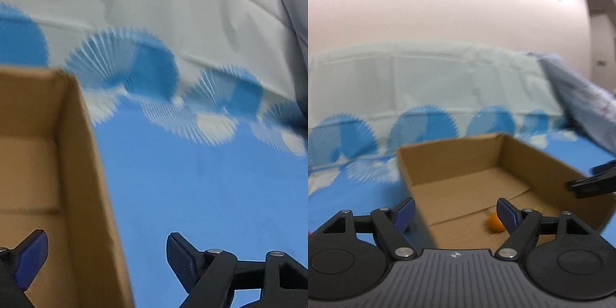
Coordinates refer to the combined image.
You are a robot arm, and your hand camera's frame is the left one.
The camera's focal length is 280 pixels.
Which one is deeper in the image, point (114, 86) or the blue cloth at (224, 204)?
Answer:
point (114, 86)
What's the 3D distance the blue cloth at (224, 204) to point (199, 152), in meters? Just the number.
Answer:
0.133
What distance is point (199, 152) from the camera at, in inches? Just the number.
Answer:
20.6
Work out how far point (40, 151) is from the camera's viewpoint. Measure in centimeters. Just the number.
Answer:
34.1
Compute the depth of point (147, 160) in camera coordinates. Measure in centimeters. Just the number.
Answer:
44.8
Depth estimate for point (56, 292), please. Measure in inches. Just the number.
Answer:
8.0
